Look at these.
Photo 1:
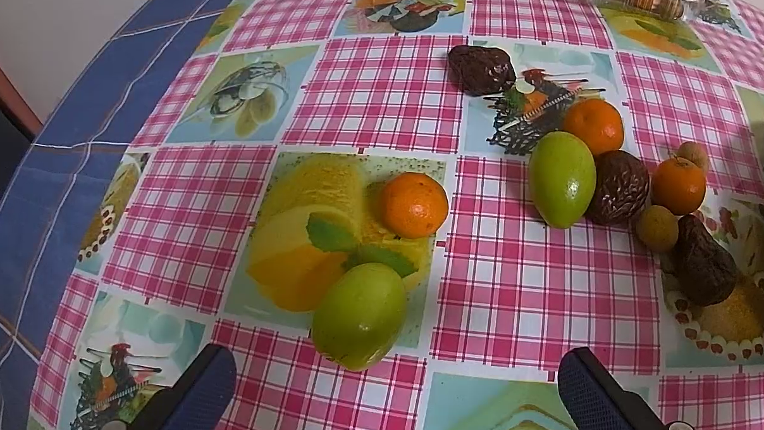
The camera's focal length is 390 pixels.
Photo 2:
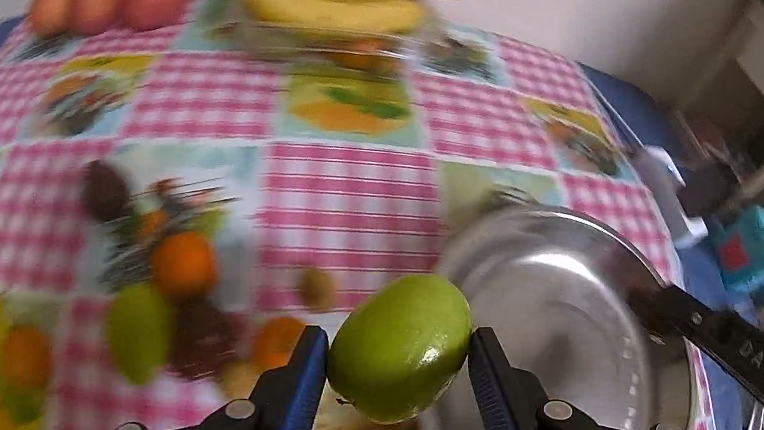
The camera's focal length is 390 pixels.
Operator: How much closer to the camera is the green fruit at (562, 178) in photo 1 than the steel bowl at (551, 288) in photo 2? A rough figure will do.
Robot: 8 centimeters
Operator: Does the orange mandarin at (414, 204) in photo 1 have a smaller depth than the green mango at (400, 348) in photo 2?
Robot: No
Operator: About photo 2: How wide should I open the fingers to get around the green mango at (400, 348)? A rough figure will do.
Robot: 5 centimeters
